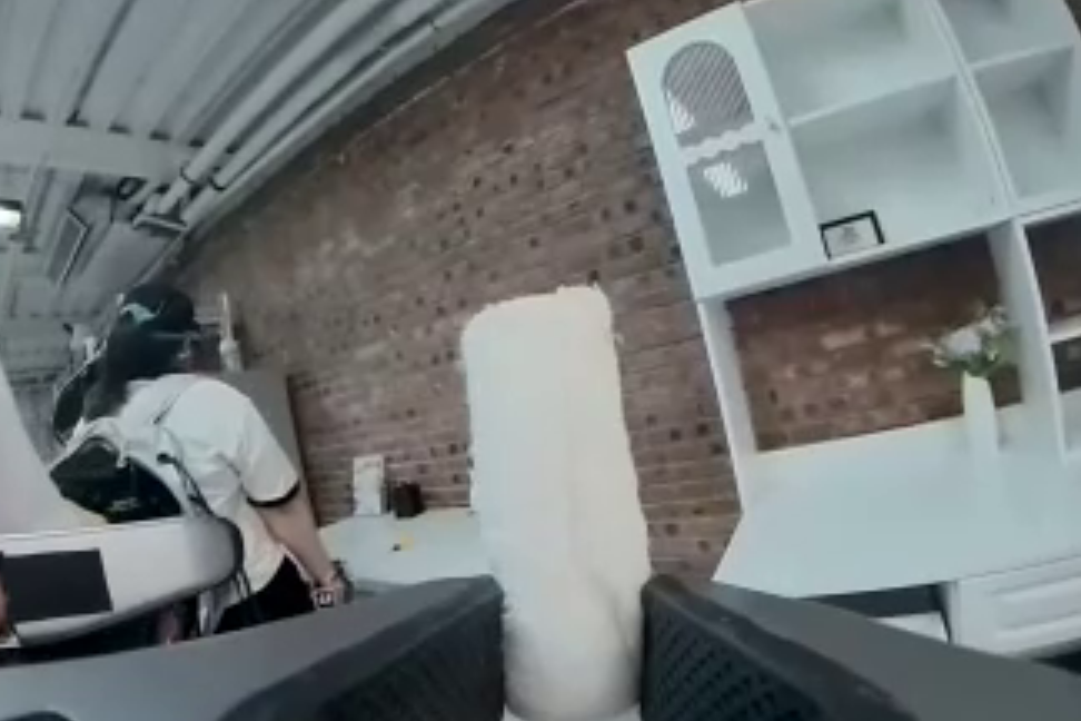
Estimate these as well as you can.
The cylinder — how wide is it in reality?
3.6 centimeters
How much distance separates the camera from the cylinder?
10.3 centimeters
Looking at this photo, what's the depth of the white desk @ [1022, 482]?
77.8 centimeters
